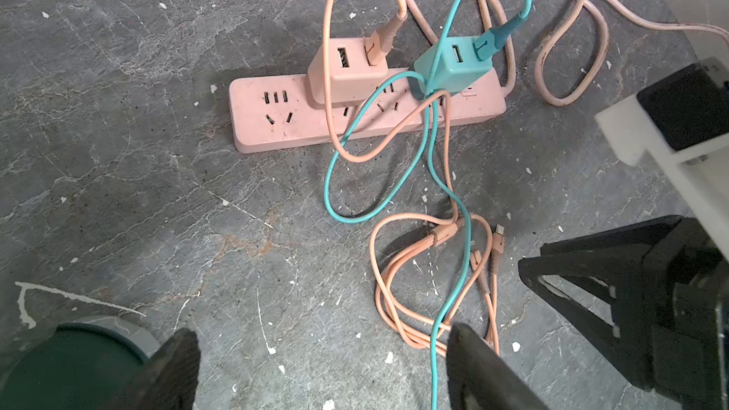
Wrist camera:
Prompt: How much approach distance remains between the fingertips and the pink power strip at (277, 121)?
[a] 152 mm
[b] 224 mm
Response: [a]

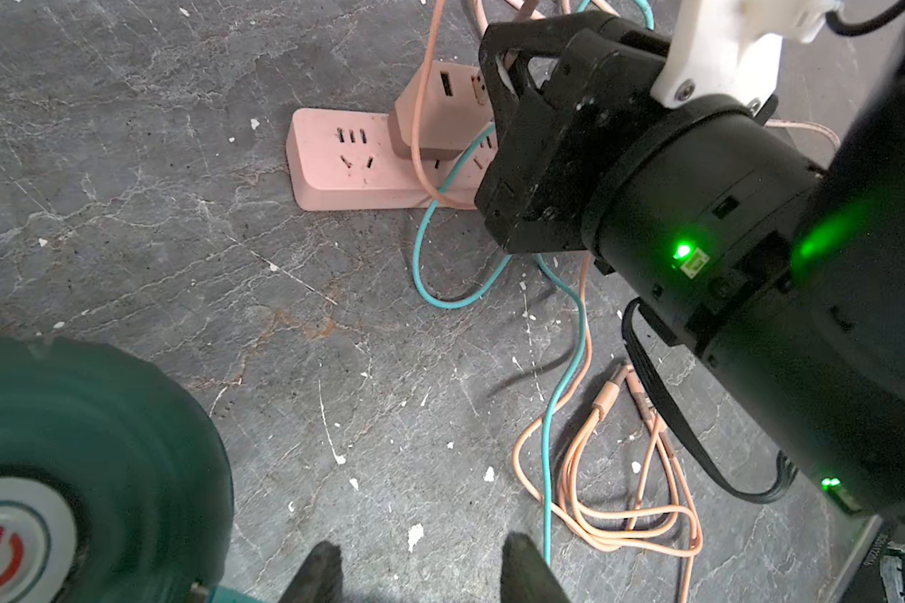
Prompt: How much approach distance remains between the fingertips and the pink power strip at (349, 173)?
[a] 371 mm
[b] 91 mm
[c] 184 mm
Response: [c]

